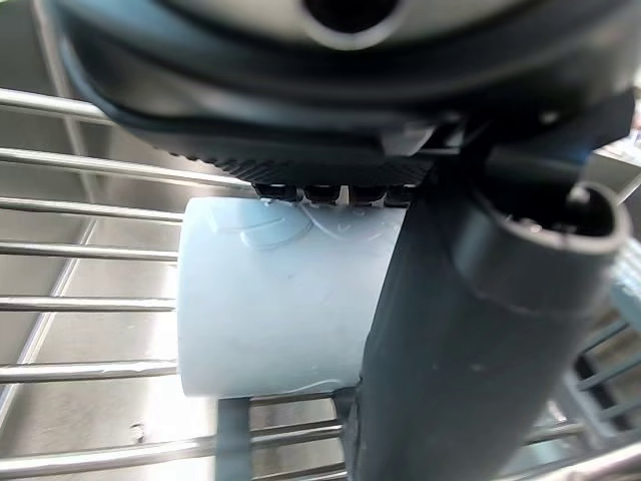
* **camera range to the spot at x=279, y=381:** 4 inches.
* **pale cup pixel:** x=281, y=301
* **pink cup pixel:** Not in view.
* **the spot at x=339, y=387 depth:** 4 inches.
